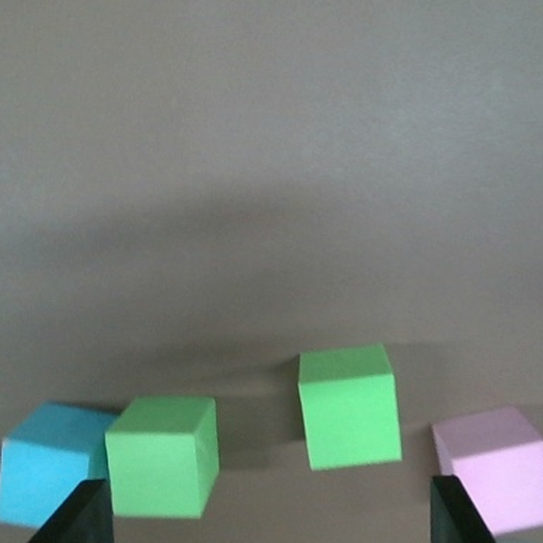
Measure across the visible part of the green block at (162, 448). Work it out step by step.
Actual size ≈ 8.1 cm
Opposite edges: (162, 397), (162, 517)
Size in the image = 517 - 397 = 120 px
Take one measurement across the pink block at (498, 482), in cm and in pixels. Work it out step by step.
Actual size ≈ 8.0 cm
Opposite edges: (484, 413), (509, 531)
Size in the image = √((509 - 484)² + (531 - 413)²) = 121 px
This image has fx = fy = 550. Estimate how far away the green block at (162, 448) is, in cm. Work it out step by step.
Depth = focal length · actual size / size in the image = 550 · 8.1 / 120 = 37.1 cm
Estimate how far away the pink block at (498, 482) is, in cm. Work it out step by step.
Depth = focal length · actual size / size in the image = 550 · 8.0 / 121 = 36.4 cm
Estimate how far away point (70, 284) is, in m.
0.392
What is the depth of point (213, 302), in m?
0.393
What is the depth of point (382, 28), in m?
0.353
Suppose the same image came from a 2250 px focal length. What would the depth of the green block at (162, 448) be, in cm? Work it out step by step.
Depth = focal length · actual size / size in the image = 2250 · 8.1 / 120 = 151.9 cm
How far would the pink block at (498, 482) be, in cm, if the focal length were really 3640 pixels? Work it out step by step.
Depth = focal length · actual size / size in the image = 3640 · 8.0 / 121 = 240.7 cm
